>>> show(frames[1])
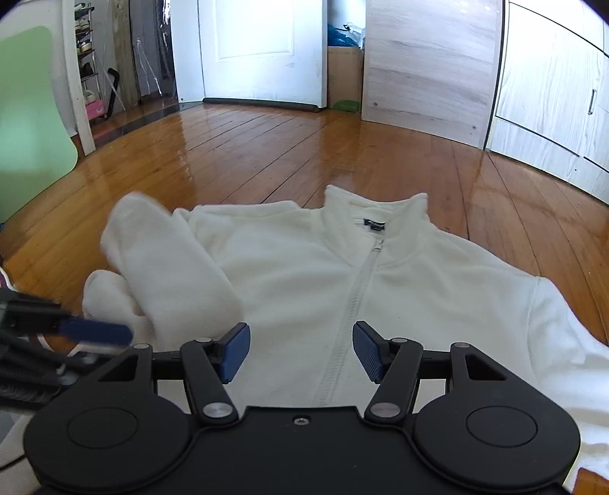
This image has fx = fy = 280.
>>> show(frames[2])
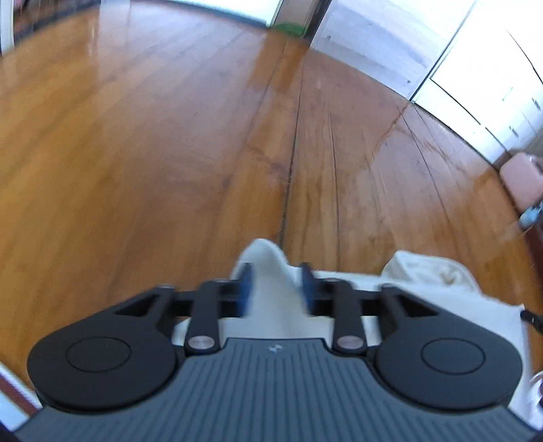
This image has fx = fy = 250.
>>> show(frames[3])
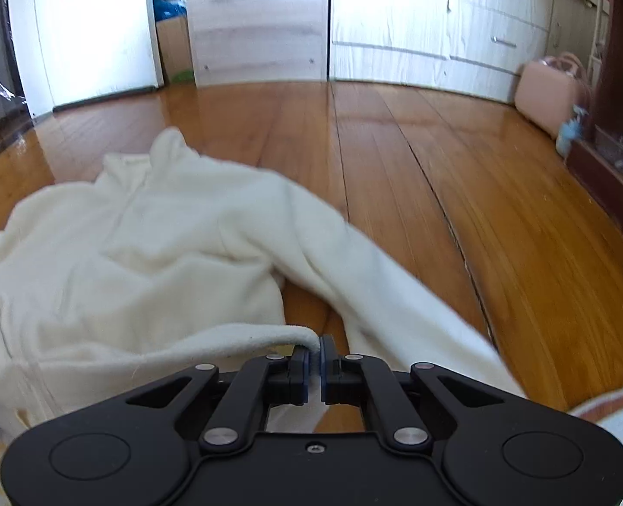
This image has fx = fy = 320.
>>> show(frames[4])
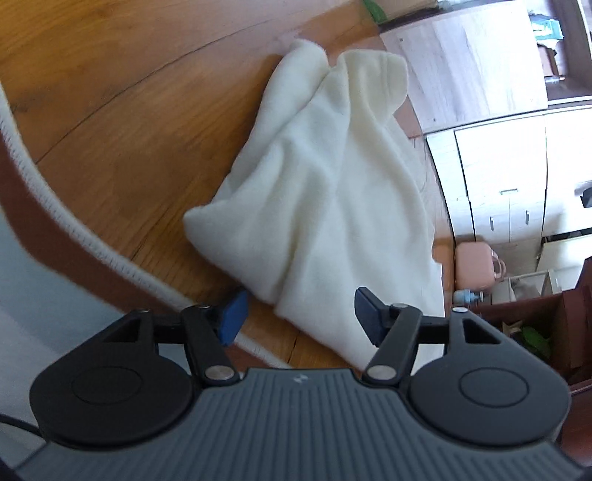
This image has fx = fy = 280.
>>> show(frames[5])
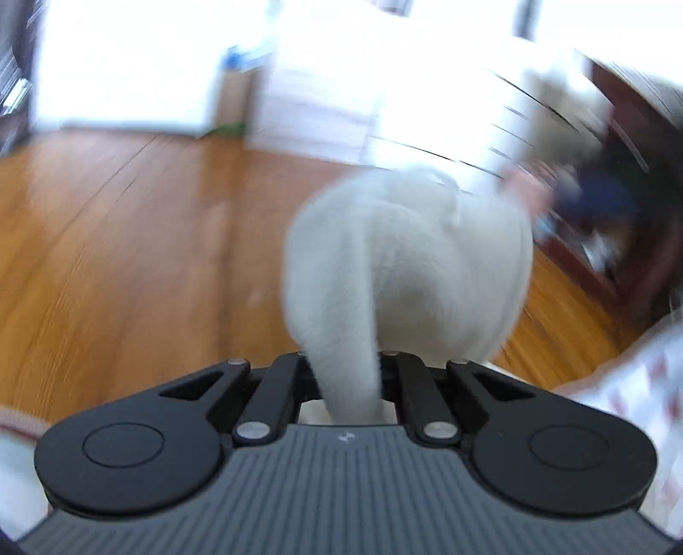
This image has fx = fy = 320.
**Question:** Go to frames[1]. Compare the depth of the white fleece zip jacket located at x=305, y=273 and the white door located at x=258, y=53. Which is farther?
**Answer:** The white door.

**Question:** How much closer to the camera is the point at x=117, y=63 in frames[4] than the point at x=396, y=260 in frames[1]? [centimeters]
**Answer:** 21.8 cm.

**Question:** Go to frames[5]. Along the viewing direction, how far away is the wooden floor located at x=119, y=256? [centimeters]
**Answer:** 32.8 cm.

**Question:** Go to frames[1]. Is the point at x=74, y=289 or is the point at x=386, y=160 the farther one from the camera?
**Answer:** The point at x=386, y=160.

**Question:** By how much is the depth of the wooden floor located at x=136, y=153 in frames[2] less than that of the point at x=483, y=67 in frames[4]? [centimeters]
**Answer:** 42.2 cm.

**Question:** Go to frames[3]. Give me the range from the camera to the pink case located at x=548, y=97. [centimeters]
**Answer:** 67.9 cm.

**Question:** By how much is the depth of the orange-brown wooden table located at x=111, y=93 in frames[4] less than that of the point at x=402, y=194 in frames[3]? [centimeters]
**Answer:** 34.2 cm.

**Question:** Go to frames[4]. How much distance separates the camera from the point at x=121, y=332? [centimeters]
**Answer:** 7.5 cm.

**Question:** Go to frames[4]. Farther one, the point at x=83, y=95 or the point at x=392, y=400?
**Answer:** The point at x=83, y=95.

